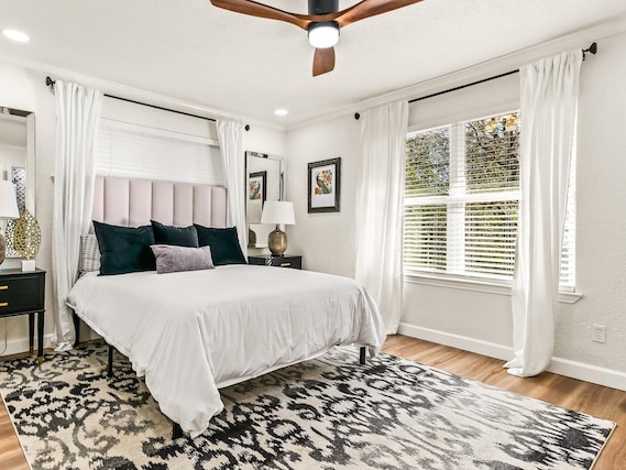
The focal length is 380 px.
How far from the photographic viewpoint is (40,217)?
3.34 m

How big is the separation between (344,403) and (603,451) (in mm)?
1335

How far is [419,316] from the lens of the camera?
3.97 m

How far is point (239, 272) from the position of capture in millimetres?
3280

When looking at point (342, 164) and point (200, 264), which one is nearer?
point (200, 264)

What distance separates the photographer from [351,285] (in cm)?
293

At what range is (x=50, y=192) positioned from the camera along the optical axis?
340cm

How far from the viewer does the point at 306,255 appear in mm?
5141

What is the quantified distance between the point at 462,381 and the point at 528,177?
1651mm

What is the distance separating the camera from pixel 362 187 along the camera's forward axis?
4.34 m

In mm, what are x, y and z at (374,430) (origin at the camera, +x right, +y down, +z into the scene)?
(334, 1069, 2111)

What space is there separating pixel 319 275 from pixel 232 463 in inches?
63.5

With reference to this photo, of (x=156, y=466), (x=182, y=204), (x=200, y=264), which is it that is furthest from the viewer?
(x=182, y=204)

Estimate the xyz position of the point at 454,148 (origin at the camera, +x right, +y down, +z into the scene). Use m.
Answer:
(1.36, -0.84, 3.75)

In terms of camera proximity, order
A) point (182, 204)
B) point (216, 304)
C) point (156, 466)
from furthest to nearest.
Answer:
point (182, 204), point (216, 304), point (156, 466)

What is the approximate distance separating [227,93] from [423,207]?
2385mm

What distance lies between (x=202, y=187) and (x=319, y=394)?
2.78 metres

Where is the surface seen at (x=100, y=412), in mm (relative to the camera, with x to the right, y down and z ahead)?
(-1242, 1035, 2197)

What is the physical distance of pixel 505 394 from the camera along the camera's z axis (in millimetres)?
2647

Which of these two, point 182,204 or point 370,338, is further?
point 182,204

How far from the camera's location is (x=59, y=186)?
3.36 metres

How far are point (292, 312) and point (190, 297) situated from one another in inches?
25.6

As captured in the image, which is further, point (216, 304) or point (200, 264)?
point (200, 264)
